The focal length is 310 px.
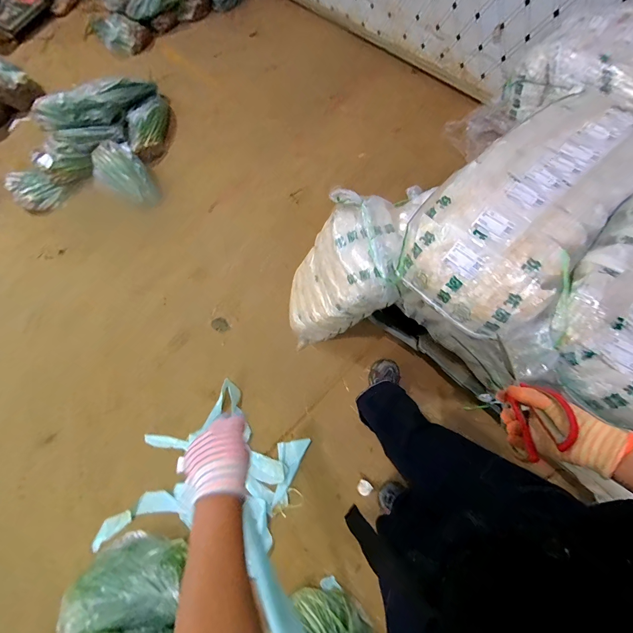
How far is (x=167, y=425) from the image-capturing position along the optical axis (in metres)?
1.406

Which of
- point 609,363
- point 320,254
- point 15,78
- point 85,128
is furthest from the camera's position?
point 15,78

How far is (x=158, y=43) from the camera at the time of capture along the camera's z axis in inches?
76.58

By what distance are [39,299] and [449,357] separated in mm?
1977

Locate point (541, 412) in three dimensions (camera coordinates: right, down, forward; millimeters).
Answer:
(303, 129, 424)

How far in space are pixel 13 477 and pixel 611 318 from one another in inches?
82.25

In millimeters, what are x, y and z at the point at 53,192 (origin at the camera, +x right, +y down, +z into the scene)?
(-1455, -685, 1743)

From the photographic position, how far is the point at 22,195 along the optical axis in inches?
65.80

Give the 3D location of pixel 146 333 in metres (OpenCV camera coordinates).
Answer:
(-0.812, 0.080, 1.507)

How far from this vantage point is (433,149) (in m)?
1.644

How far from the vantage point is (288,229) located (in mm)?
1692

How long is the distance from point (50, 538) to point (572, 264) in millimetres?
2046

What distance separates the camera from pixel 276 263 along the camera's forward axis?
166.0 centimetres

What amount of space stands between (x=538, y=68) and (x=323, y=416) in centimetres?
126.6

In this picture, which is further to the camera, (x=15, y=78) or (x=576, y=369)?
(x=15, y=78)

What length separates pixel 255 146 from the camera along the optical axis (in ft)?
5.536

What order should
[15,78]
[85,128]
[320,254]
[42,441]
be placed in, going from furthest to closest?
[15,78] > [85,128] > [42,441] > [320,254]

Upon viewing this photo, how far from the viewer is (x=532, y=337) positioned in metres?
0.635

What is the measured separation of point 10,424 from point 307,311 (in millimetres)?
1469

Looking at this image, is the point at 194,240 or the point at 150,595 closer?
the point at 150,595

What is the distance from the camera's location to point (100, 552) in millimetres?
1146

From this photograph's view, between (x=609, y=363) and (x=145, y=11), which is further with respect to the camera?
(x=145, y=11)

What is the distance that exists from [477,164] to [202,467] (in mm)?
800
